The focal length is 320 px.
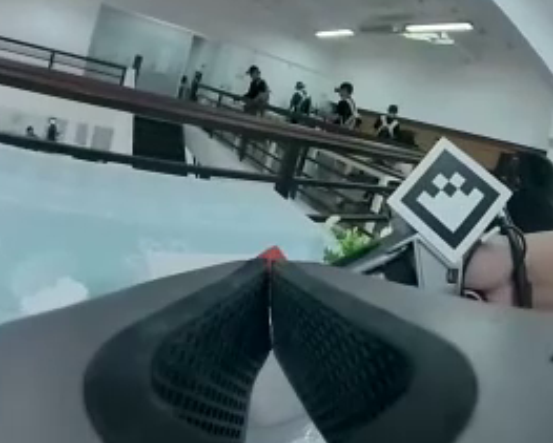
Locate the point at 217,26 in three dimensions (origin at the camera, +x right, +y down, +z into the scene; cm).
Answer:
(-124.3, -392.9, 555.0)

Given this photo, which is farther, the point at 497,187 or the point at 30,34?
the point at 30,34

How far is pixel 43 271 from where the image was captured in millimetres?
434

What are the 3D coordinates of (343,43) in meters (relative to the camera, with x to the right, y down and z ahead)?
(1.492, -3.705, 5.895)

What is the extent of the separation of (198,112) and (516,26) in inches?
101.28

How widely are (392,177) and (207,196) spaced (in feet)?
7.403

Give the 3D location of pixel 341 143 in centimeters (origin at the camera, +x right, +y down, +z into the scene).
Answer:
(31.0, -35.4, 145.2)

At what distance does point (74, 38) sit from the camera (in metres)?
4.619

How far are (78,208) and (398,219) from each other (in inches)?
25.20

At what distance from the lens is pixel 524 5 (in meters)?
1.823

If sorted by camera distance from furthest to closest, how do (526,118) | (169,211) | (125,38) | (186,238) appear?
(125,38)
(526,118)
(169,211)
(186,238)

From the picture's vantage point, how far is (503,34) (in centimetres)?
207.1

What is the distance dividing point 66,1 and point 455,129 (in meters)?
7.513

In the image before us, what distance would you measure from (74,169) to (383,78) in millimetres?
6047

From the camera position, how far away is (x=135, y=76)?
5477 mm

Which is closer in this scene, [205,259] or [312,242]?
[205,259]

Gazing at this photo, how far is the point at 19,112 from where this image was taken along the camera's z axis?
4694 millimetres

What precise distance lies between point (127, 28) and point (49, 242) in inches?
254.54

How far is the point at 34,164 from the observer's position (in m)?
0.709

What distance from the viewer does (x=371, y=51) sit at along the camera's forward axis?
5600mm

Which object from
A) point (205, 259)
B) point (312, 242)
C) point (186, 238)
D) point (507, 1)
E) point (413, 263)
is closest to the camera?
point (413, 263)

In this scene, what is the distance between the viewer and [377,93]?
5.682 meters

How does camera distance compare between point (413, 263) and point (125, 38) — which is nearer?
point (413, 263)
